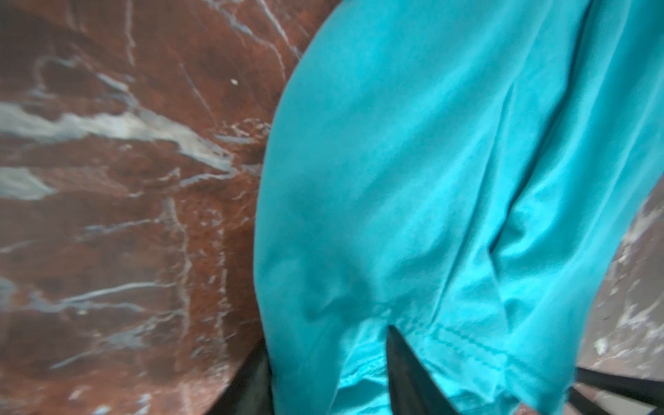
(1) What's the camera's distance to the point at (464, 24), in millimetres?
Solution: Around 77 millimetres
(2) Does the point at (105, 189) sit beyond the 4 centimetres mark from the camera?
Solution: Yes
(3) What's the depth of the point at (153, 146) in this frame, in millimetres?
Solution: Around 66 millimetres
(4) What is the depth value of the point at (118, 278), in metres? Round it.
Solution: Around 0.07 metres
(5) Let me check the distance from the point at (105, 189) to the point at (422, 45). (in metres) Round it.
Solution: Around 0.10 metres
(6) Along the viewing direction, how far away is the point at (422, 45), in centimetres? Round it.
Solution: Around 8 centimetres
